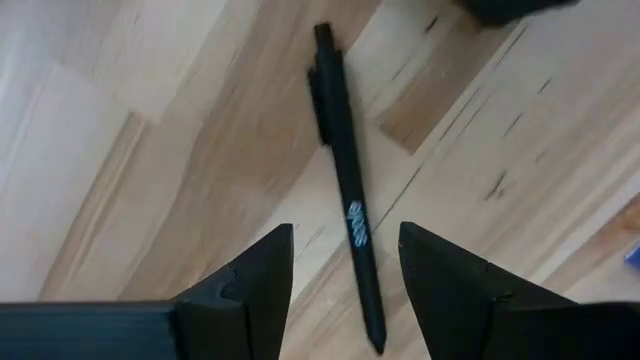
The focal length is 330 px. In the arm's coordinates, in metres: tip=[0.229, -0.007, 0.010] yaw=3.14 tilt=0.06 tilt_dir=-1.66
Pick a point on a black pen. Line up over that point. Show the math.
Black pen: at (348, 195)
Going straight down, the gripper lands at: (347, 215)
Error right in the image ≈ 0.001 m
Error up in the image ≈ 0.008 m
Image right, in the arm's axes = (cos(yaw), sin(yaw)) = (cos(3.14), sin(3.14)) = (-1.000, 0.002)
Image up, in the arm's axes = (-sin(yaw), cos(yaw)) = (-0.002, -1.000)
Move = error right * image right + error up * image up = 0.001 * (-1.000, 0.002) + 0.008 * (-0.002, -1.000) = (-0.001, -0.008) m
Target = tip + move = (0.229, -0.007) + (-0.001, -0.008) = (0.228, -0.015) m
Distance to move = sqrt((-0.001)^2 + (-0.008)^2) = 0.008 m
Lined up before the move (within 0.02 m)? 0.008 < 0.02, so yes
